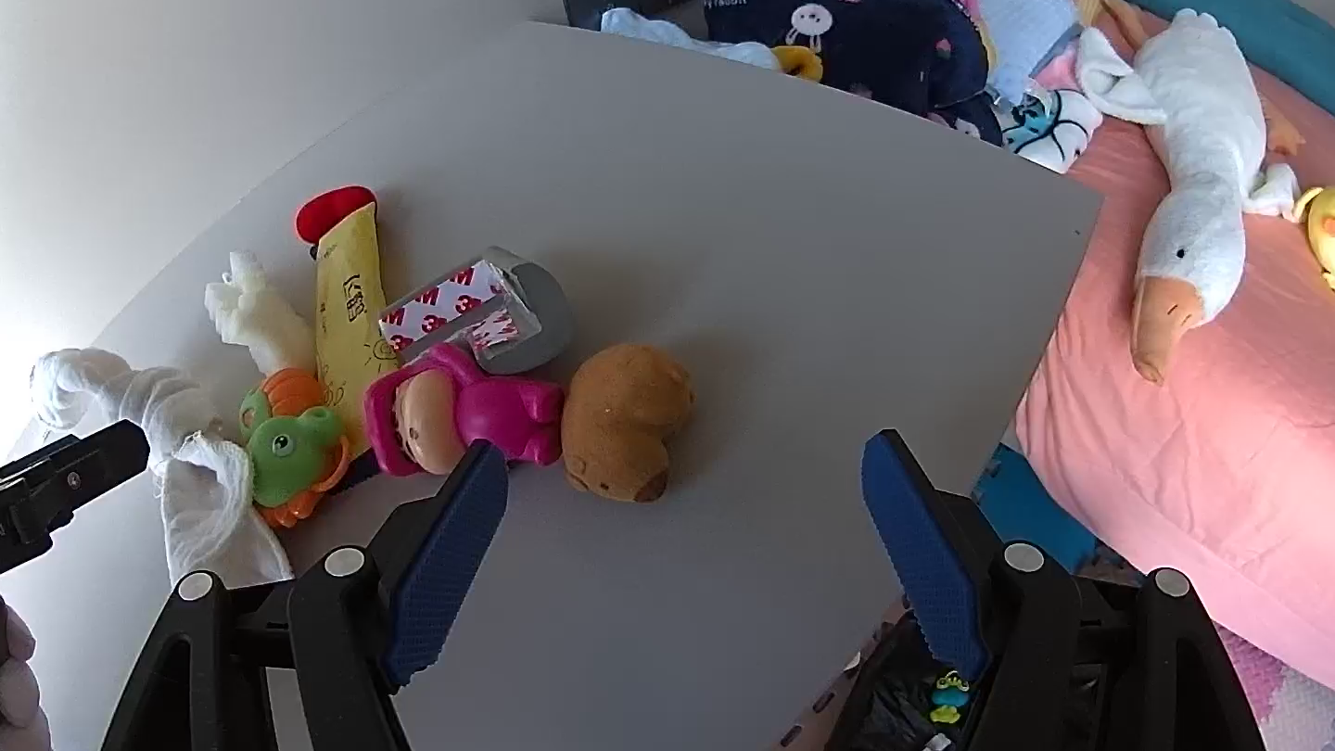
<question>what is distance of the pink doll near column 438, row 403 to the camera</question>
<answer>Looks like 6.0 inches.</answer>
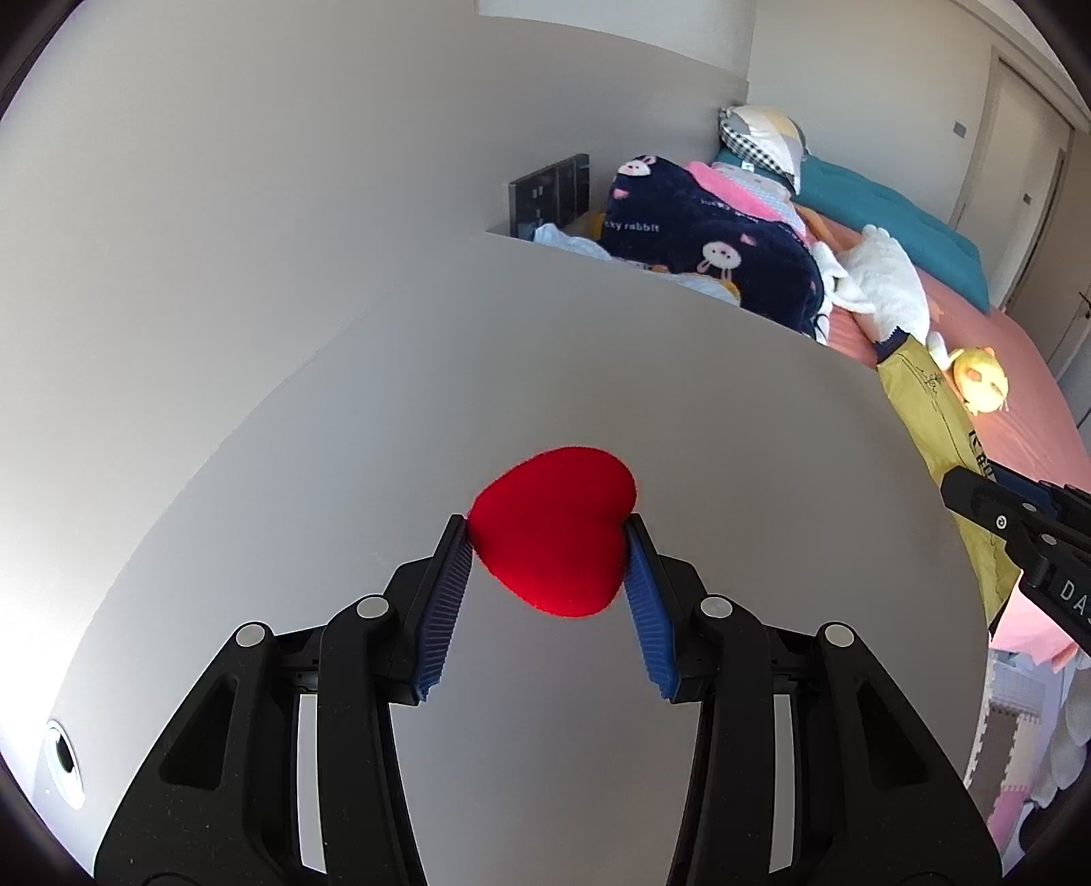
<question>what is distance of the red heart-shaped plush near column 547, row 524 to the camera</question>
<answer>Looks like 4.0 inches.</answer>
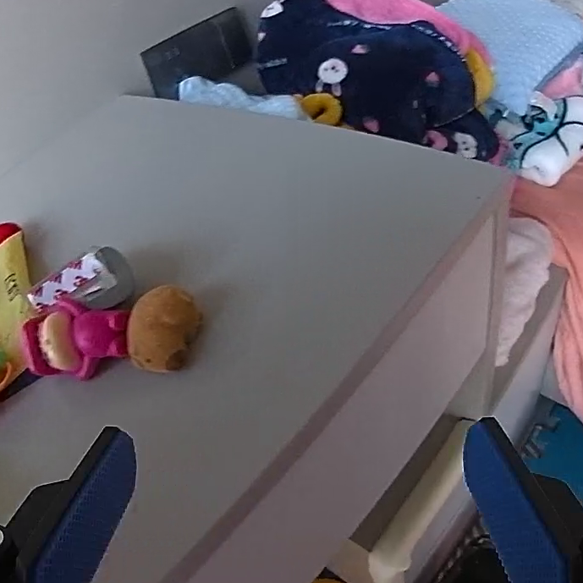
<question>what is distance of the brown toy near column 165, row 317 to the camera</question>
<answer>Looks like 10.0 inches.</answer>
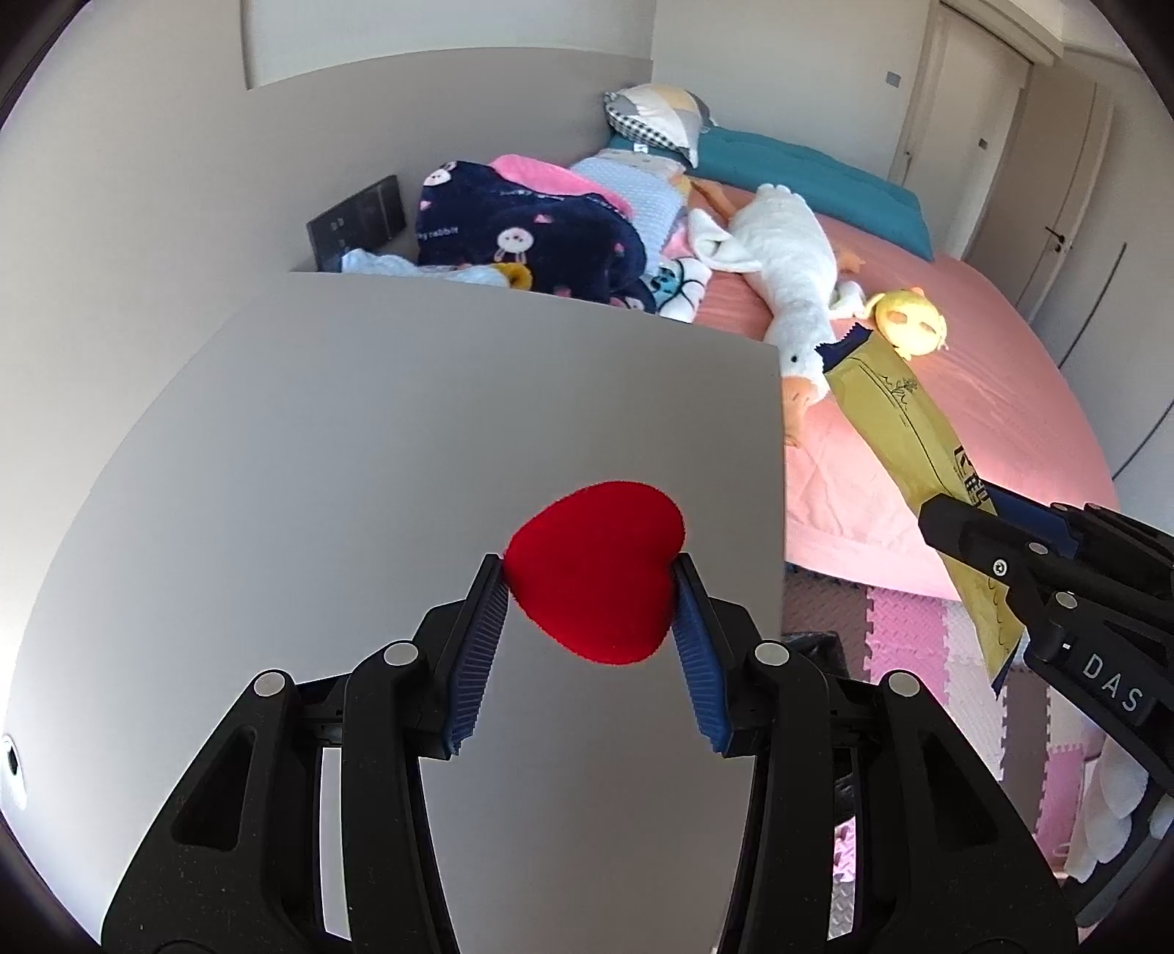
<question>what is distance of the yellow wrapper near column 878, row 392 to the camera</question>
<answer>Looks like 4.9 inches.</answer>
